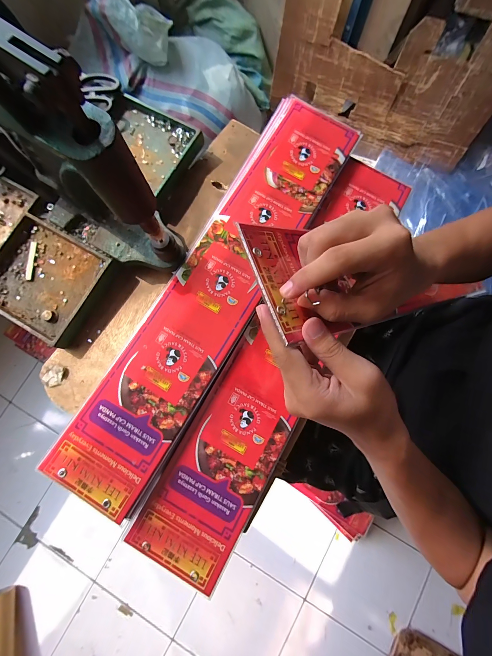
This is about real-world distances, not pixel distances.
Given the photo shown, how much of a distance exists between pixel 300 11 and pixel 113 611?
2207mm

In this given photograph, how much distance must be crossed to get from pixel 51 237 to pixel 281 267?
0.343 m

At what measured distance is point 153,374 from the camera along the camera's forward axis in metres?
0.319

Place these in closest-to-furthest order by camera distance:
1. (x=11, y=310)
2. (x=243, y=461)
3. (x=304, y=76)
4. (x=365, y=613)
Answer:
(x=243, y=461), (x=11, y=310), (x=365, y=613), (x=304, y=76)

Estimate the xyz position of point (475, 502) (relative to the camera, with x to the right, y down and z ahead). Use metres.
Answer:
(0.238, 0.180, 0.279)

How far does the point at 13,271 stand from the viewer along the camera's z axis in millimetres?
368

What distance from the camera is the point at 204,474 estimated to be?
1.022ft

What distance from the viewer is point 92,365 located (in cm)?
35.4

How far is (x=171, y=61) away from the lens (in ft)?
3.108

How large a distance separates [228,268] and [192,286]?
0.172 feet

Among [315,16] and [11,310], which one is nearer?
[11,310]

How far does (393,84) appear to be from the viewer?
1005 mm

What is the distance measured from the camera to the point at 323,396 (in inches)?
7.51

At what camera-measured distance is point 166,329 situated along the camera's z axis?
330 millimetres

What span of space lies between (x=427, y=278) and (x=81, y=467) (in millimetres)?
397

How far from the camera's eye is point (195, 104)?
0.942m

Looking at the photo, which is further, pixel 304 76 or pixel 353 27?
pixel 304 76

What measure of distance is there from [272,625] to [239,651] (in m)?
0.145

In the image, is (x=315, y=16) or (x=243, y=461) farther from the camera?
(x=315, y=16)

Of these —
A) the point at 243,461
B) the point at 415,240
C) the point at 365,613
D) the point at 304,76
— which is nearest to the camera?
the point at 415,240

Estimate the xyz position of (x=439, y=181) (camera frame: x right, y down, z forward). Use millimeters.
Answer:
(804, -607, 1123)

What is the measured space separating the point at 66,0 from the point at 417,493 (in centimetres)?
151.4

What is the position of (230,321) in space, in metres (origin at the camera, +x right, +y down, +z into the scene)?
(-0.020, -0.009, 0.335)
